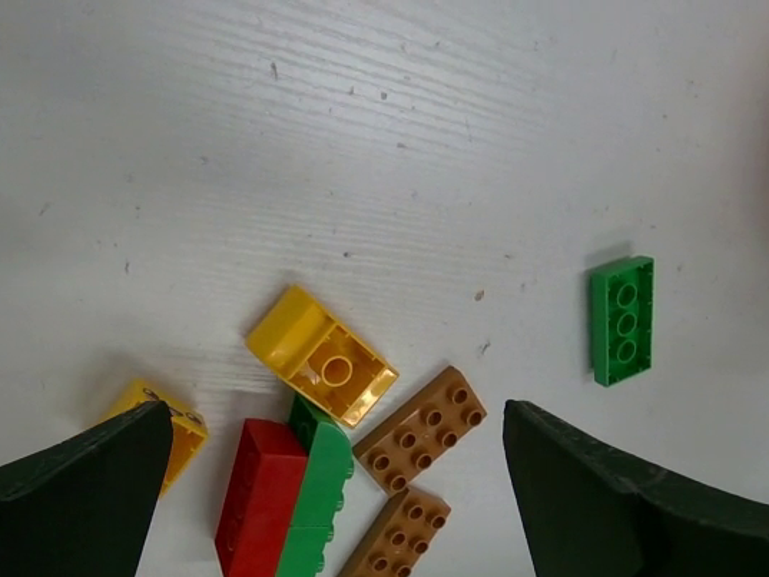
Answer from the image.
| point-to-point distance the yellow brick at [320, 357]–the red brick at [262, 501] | 6 cm |
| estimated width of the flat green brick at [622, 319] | 3 cm |
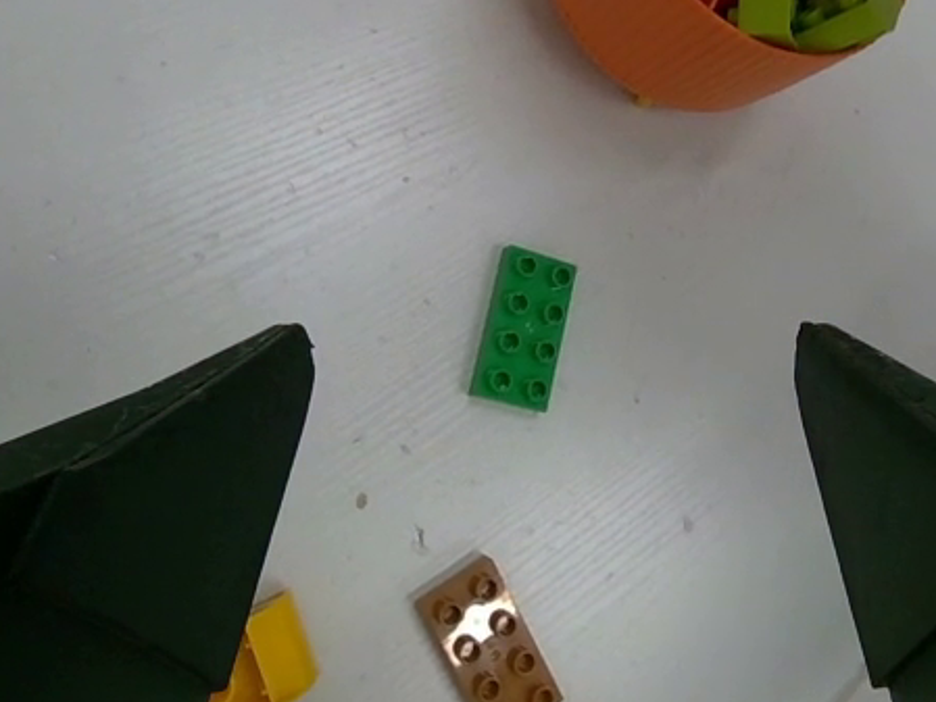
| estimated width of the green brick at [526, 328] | 3 cm |
